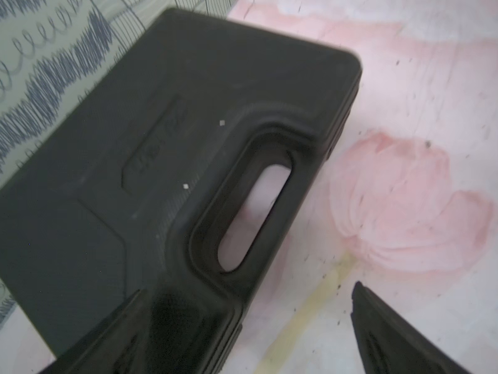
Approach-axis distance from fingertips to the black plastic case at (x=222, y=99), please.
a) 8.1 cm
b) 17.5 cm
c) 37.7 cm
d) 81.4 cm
a) 8.1 cm
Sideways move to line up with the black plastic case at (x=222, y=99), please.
Left 1.9 cm
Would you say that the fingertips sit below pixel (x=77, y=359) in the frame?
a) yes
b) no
b) no
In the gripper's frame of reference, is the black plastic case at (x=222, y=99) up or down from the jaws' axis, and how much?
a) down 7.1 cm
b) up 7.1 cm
b) up 7.1 cm
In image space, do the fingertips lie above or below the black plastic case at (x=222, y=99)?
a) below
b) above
a) below
